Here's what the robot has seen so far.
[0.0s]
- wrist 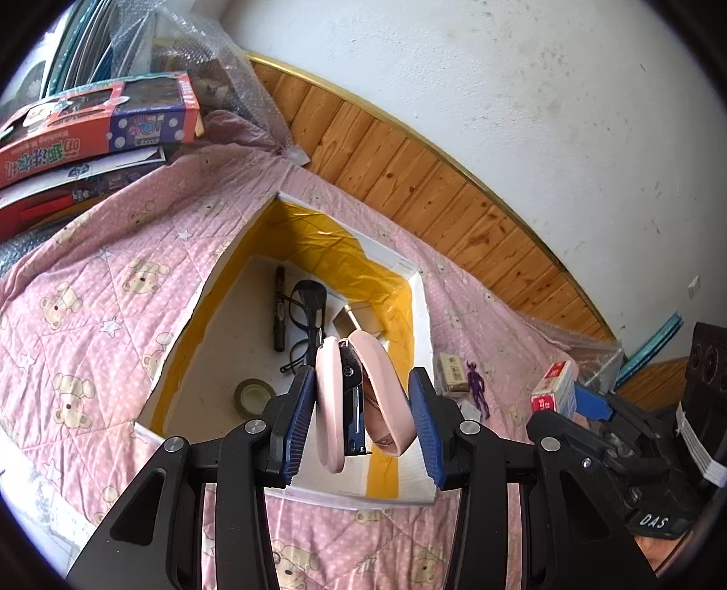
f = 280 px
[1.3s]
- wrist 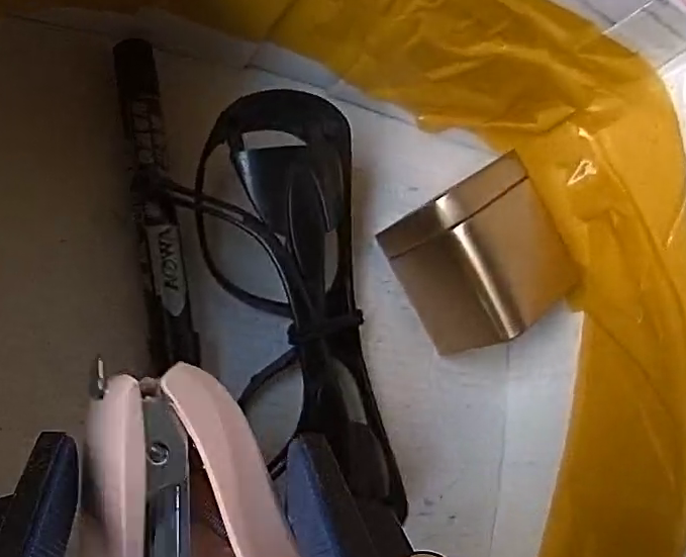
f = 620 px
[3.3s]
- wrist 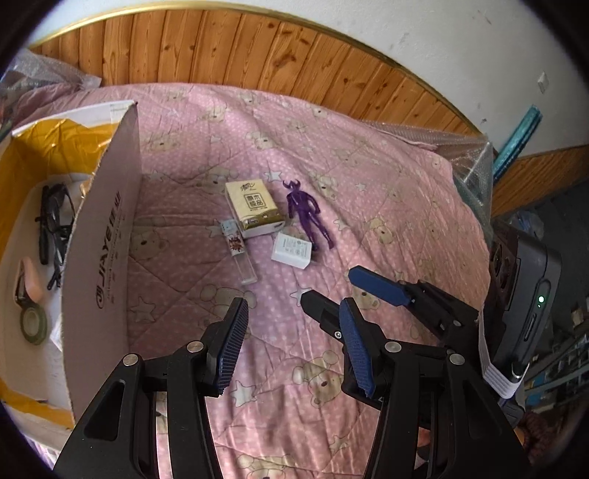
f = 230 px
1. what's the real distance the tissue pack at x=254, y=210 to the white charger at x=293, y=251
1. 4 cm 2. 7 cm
2
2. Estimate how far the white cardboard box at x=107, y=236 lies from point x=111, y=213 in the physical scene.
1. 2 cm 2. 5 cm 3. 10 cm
1
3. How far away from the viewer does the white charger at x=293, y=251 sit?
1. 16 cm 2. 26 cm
2
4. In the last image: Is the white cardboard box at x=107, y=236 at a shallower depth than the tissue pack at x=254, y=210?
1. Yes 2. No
1
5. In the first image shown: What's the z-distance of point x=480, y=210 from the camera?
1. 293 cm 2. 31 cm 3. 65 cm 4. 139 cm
3
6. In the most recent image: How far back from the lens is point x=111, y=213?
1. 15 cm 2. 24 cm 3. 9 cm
1
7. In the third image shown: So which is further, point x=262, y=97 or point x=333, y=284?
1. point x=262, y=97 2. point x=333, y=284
1
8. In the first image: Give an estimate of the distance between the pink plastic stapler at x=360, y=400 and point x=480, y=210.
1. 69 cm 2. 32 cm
1
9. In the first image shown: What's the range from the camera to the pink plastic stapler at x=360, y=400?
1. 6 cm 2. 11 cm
2
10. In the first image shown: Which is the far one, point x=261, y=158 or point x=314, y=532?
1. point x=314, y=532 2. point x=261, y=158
2
